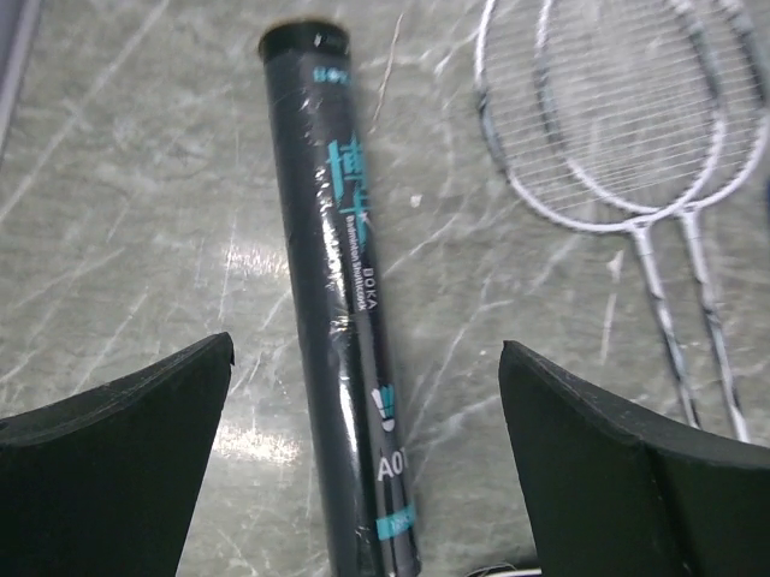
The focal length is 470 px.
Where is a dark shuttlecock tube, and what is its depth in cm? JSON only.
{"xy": [343, 301], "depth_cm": 31.3}
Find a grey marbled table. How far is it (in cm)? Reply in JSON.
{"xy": [120, 180], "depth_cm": 37.0}
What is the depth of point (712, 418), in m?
0.393
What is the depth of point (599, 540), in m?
0.081
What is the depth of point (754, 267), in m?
0.402
